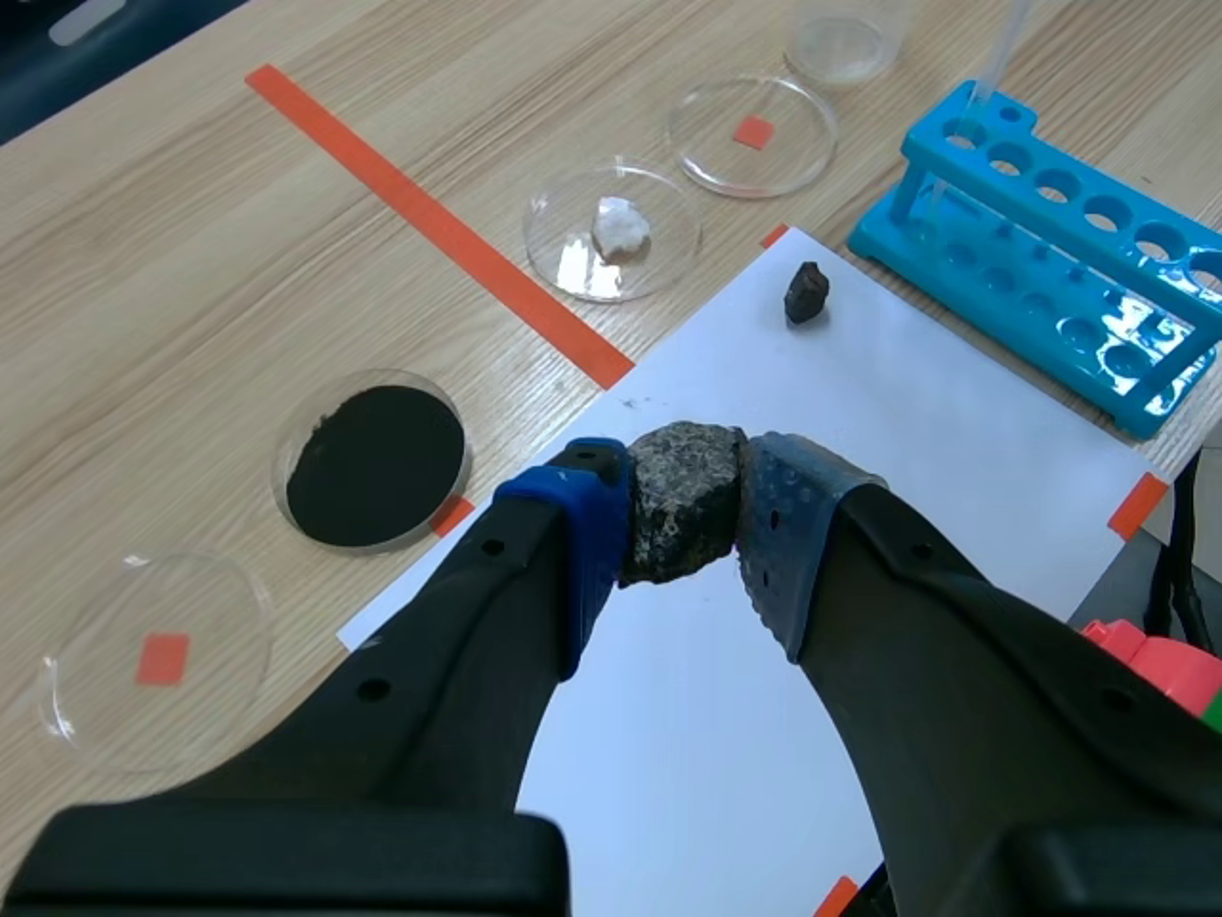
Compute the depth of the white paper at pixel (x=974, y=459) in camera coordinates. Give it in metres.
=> About 0.324 m from the camera.
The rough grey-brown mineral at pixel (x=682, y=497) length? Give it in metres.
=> close to 0.030 m
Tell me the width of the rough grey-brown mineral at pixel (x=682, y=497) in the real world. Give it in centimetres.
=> Probably around 2.0 cm.
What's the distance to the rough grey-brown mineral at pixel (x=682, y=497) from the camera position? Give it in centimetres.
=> Around 13.6 cm.
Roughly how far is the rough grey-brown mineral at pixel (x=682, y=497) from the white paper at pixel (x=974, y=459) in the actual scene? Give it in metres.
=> The distance is about 0.237 m.
